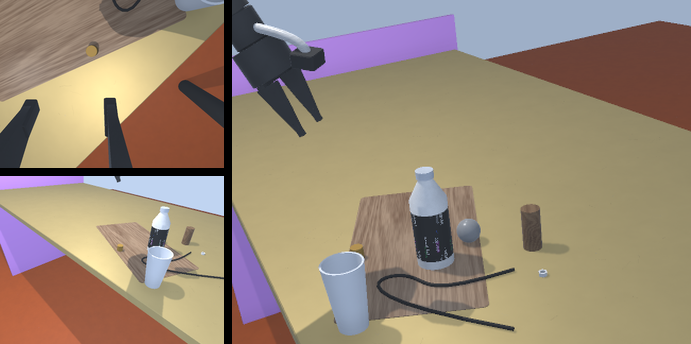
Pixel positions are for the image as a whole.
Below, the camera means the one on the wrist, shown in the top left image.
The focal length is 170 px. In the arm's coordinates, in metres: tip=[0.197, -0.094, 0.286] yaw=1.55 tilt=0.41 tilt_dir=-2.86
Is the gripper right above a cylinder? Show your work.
Cylinder: at (92, 50)
Spot straight below the gripper: (106, 61)
Error right in the picture ≈ -0.026 m
Error up in the picture ≈ 0.024 m
Picture right, in the arm's axes = (cos(yaw), sin(yaw)) = (cos(1.55), sin(1.55)) = (0.021, 1.000)
Picture up, in the arm's axes = (-sin(yaw), cos(yaw)) = (-1.000, 0.021)
Move = error right · picture right + error up · picture up = -0.026 · (0.021, 1.000) + 0.024 · (-1.000, 0.021) = (-0.025, -0.025) m
Goal = tip + move = (0.197, -0.094) + (-0.025, -0.025) = (0.172, -0.119) m
Length of the move = √((-0.025)² + (-0.025)²) = 0.035 m
Lined up (within 0.02 m)? 0.035 ≥ 0.02, so no
